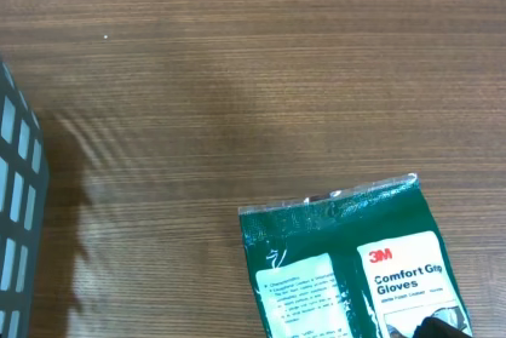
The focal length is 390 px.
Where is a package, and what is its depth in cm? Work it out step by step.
Pixel: (351, 273)
Opposite edges: (264, 326), (457, 288)
Span in the image = √((457 - 264)² + (326 - 288)²) = 197 px
Actual span ≈ 12.9 cm
Depth = focal length × actual span / span in the image = 390 × 12.9 / 197 = 25.5 cm
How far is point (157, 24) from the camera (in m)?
0.331
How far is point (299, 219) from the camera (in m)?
0.274
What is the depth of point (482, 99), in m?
0.311
